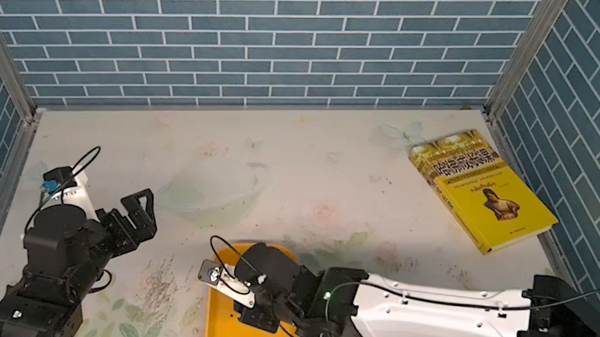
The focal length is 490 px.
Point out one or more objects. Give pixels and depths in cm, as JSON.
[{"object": "yellow book", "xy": [499, 210], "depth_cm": 100.8}]
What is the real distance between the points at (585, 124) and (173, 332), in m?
0.875
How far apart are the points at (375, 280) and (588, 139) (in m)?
0.660
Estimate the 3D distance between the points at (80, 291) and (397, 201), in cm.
72.1
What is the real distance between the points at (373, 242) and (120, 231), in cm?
55.4
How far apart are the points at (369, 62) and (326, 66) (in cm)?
10.2
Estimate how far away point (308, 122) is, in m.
1.225
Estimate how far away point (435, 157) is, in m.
1.096
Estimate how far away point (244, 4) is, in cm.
104.2
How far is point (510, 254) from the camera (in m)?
0.980
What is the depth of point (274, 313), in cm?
67.0
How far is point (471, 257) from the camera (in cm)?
99.6
